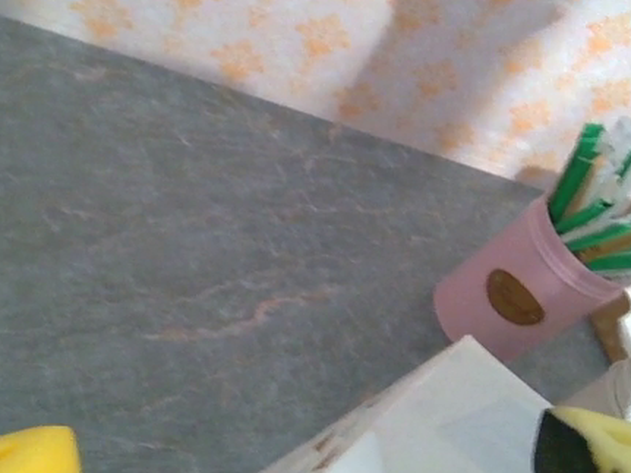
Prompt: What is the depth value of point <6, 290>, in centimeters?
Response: 39.3

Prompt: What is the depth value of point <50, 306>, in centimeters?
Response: 40.2

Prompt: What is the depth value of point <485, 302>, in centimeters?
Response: 52.5

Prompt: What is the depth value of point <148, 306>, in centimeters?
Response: 43.7

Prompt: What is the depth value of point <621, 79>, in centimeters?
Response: 67.8

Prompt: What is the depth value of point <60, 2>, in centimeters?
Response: 53.8

